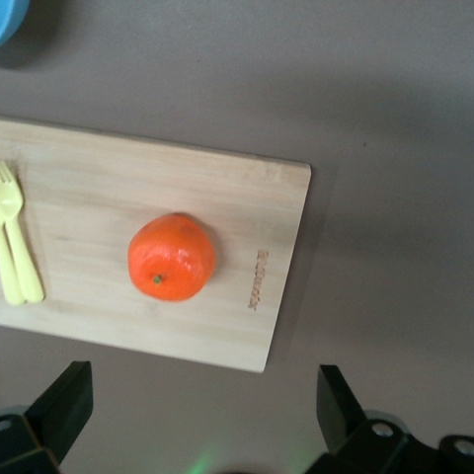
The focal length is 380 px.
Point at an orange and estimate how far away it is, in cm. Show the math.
Position in the image: (170, 252)
Edges: (139, 290), (201, 228)
Size in pixels = √((201 - 139)² + (290 - 228)²) = 88 px
Physical size ≈ 7.4 cm
Distance = focal length · physical size / size in pixels = 380 · 7.4 / 88 = 32.0 cm
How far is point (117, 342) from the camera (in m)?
0.432
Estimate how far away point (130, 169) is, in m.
0.335
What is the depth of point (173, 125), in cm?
32.6
